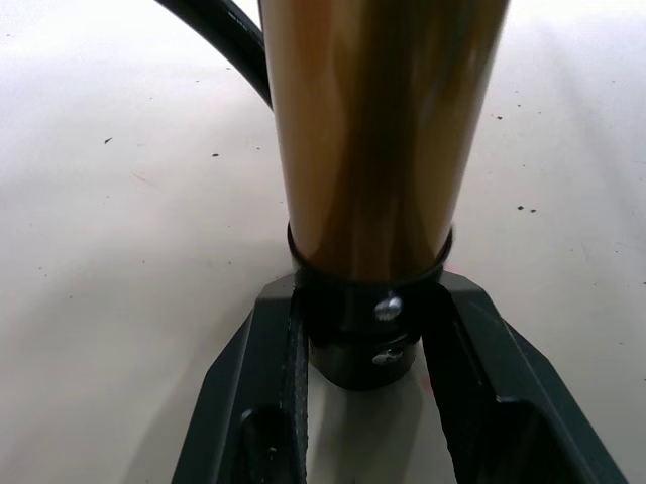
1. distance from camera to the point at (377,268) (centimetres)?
6.6
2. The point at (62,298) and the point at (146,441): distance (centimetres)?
5.0
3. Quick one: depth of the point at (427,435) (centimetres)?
8.8
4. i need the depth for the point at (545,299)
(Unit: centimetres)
10.9
